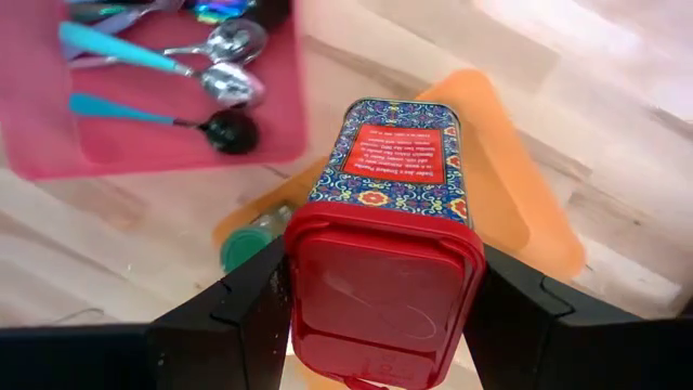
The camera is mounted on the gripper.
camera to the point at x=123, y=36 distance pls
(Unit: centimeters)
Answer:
The depth is 34.1 centimeters.
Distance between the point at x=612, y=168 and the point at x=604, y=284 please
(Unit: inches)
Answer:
Close to 4.5 inches.
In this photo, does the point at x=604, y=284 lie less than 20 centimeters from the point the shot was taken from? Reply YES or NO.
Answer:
NO
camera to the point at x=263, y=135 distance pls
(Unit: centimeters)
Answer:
Estimated at 34.6 centimeters.
